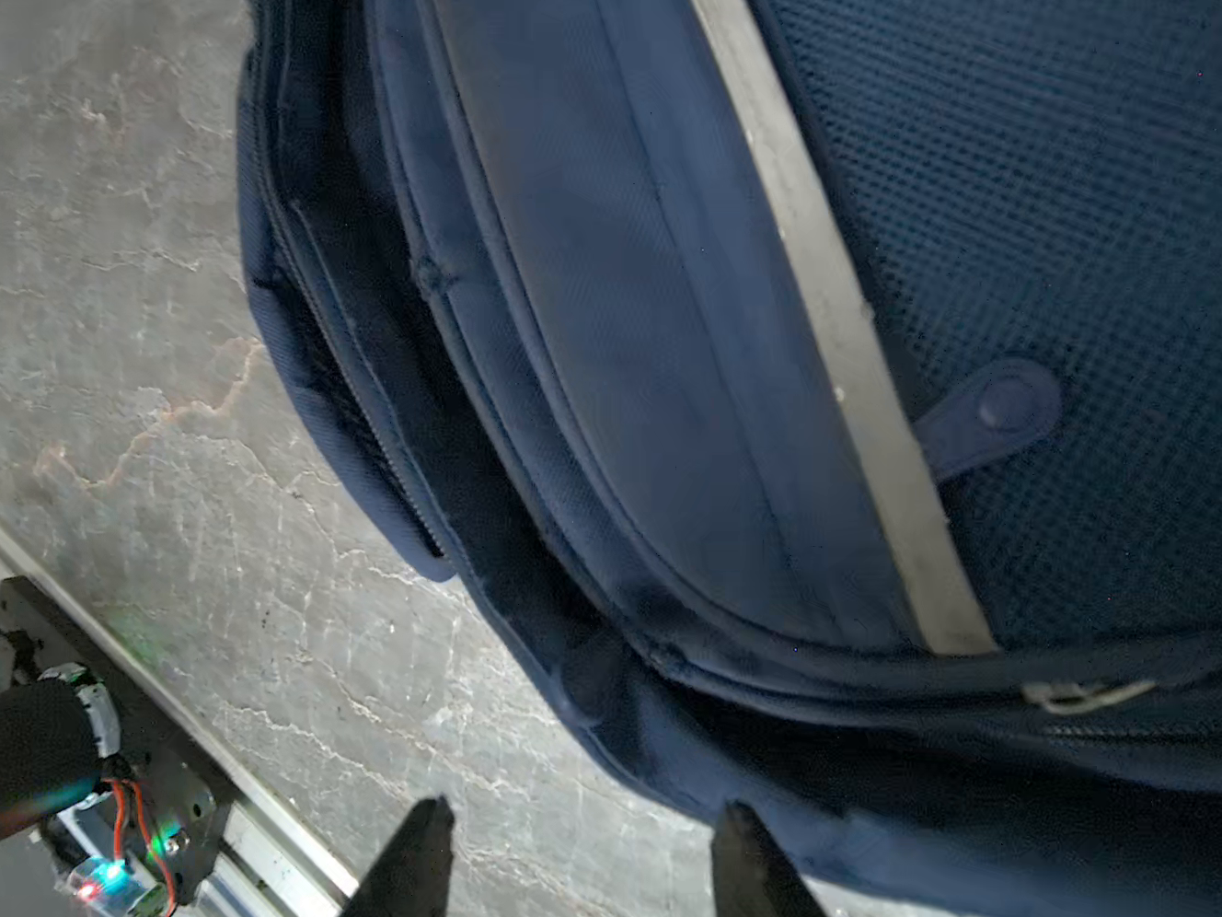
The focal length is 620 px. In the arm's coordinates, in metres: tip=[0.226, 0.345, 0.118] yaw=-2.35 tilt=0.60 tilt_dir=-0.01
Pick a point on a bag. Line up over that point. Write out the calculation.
Bag: at (1172, 209)
Going straight down, the gripper lands at: (731, 632)
Gap right in the image: about 0.073 m
Gap up in the image: about 0.082 m
Image right, in the arm's axes = (cos(yaw), sin(yaw)) = (cos(-2.35), sin(-2.35)) = (-0.703, -0.711)
Image up, in the arm's axes = (-sin(yaw), cos(yaw)) = (0.711, -0.703)
Move = gap right * image right + gap up * image up = 0.073 * (-0.703, -0.711) + 0.082 * (0.711, -0.703) = (0.007, -0.110) m
New position = tip + move = (0.226, 0.345) + (0.007, -0.110) = (0.233, 0.235) m
Distance to move = sqrt(0.007^2 + (-0.110)^2) = 0.110 m
Already lined up (within 0.02 m)? 0.110 >= 0.02, so no
